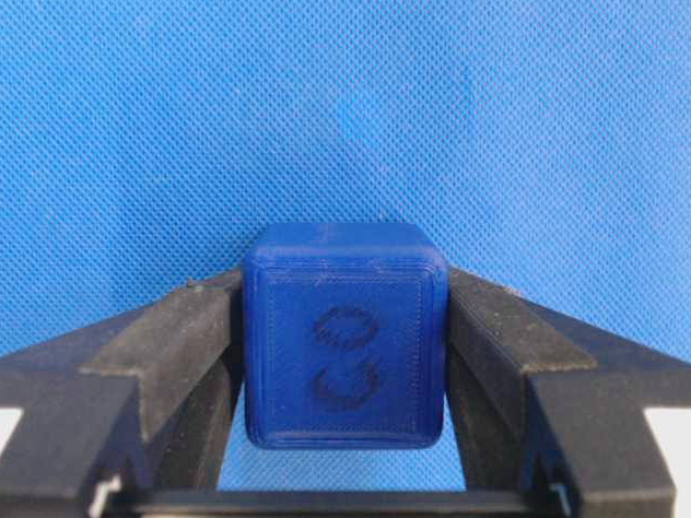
what depth is the surface at (230, 294) at
Use cm.
13.8
How far do you reckon the surface at (671, 105) is from the surface at (656, 408) in cm?
10.3
What's the 3D distance the surface at (230, 294) to the surface at (617, 331) in cm?
10.0
Find the distance between the surface at (617, 331) and the camera. Use cm.
17.7
need distance the surface at (379, 351) to the surface at (163, 259)
Use cm.
6.3
